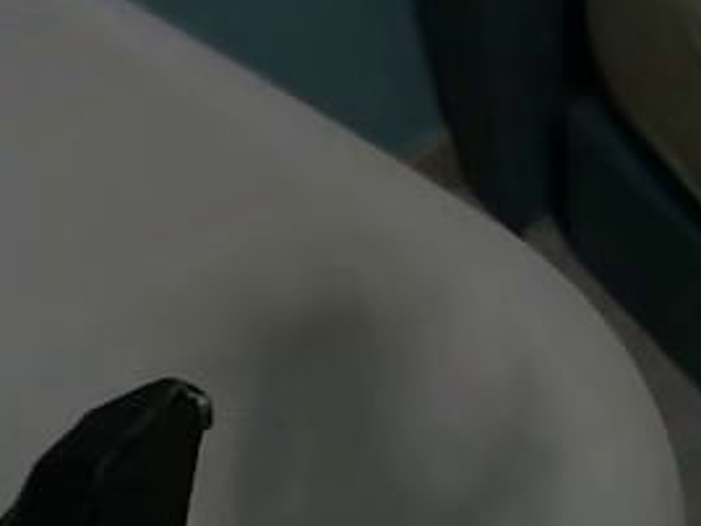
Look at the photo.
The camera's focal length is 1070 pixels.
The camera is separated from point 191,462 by 4 in.
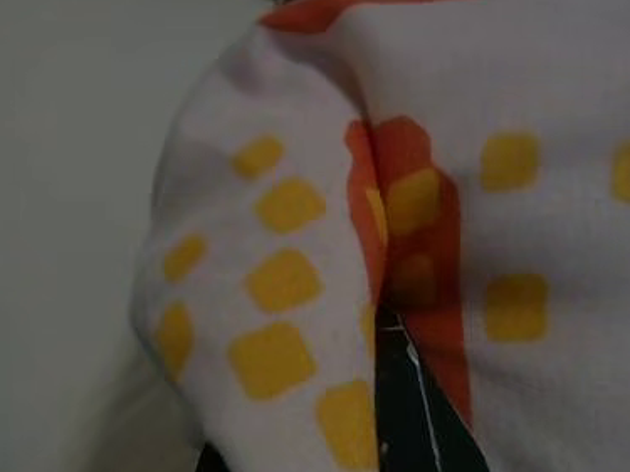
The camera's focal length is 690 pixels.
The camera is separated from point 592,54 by 4 in.
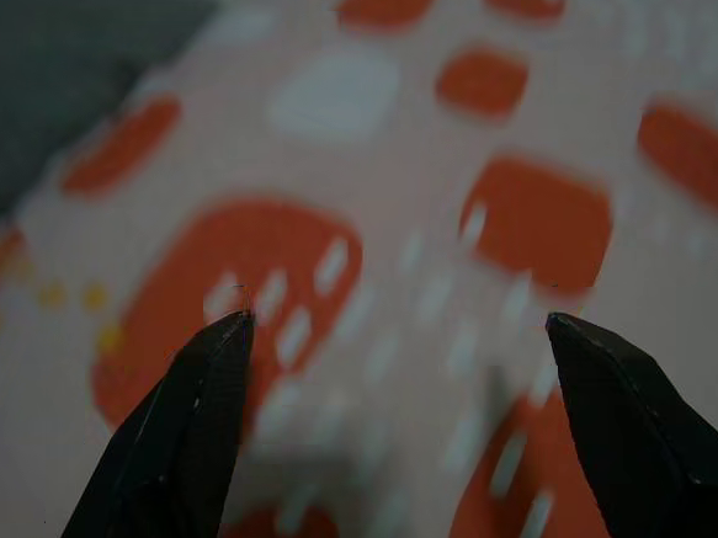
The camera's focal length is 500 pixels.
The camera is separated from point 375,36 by 9 in.
